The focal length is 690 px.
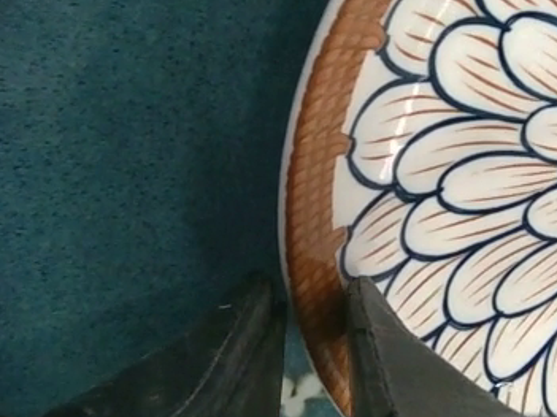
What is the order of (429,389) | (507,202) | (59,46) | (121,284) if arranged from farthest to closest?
(507,202), (121,284), (59,46), (429,389)

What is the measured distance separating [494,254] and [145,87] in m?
0.089

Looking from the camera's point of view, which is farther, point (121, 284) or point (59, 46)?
point (121, 284)

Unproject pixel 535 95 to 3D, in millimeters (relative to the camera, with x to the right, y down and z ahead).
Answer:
(55, -24, 143)

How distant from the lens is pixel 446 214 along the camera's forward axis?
0.151 m

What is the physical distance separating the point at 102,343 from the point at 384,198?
6.4 cm

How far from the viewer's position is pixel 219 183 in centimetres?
13.6

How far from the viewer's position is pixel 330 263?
0.472 feet

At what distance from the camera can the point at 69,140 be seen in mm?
119

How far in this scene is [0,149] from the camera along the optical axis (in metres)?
0.113

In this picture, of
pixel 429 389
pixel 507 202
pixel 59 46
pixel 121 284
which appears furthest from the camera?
pixel 507 202

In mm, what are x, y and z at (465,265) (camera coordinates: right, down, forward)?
(44, 13, 159)

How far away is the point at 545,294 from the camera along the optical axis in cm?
16.7

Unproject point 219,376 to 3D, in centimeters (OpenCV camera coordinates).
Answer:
(-0.7, 2.2, 9.0)

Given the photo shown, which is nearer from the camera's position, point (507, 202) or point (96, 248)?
point (96, 248)

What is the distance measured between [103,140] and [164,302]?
0.118 feet

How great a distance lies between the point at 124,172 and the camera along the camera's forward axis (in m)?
0.126

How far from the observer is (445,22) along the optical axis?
0.429 feet

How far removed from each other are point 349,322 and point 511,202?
0.188ft

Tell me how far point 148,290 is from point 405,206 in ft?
0.184

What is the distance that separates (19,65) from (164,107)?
25 millimetres

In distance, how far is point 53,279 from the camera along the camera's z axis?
4.95 inches
